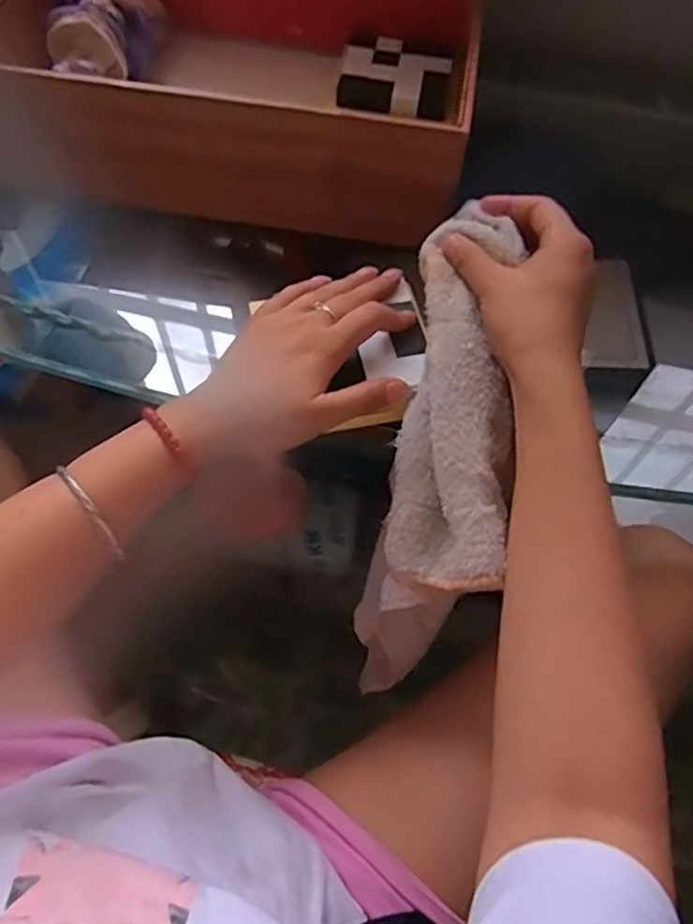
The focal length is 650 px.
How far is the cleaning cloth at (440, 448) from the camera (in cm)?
39.0
